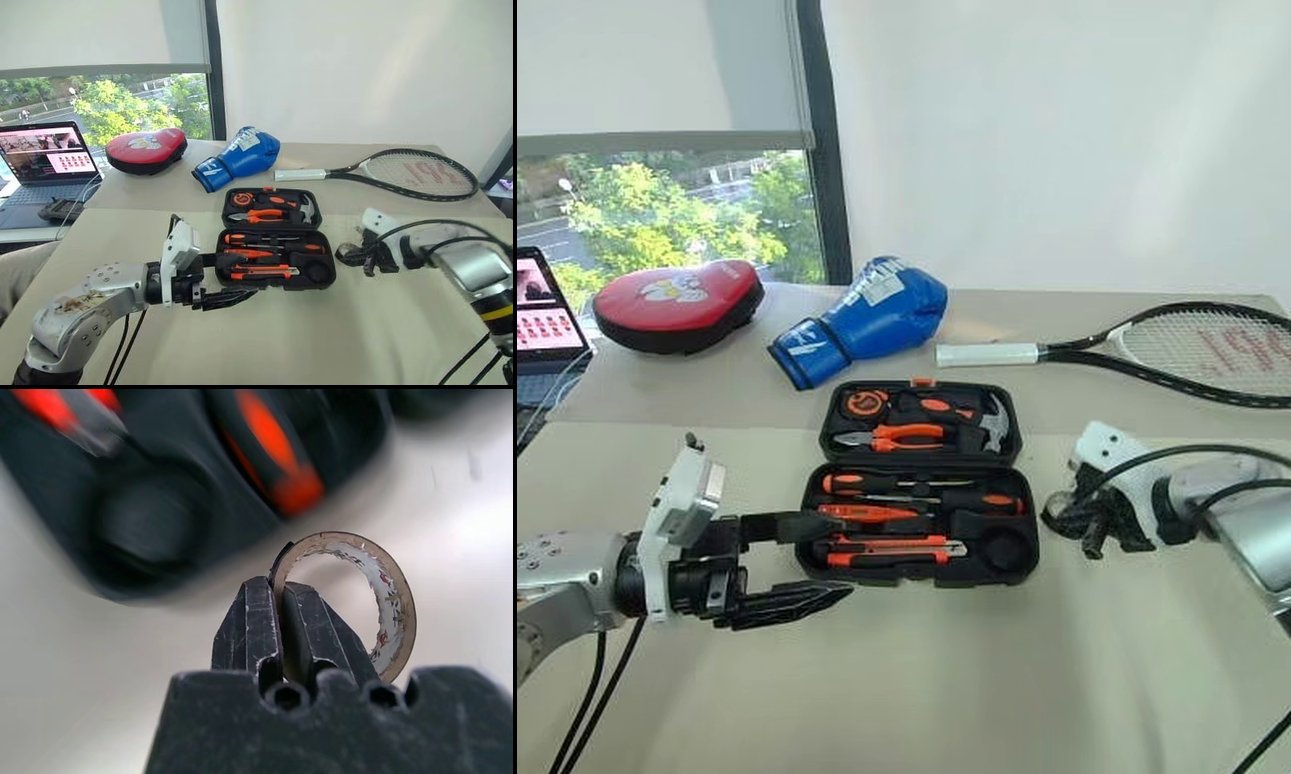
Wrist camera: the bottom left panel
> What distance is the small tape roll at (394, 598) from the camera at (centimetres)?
It's about 10.9 cm away.
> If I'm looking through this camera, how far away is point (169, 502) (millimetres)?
Around 129 mm.
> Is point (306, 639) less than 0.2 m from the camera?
yes
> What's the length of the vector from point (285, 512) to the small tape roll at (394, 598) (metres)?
About 0.053 m, straight-line.
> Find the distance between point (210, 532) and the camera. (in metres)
Around 0.128 m.
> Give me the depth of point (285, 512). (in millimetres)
Its depth is about 128 mm.
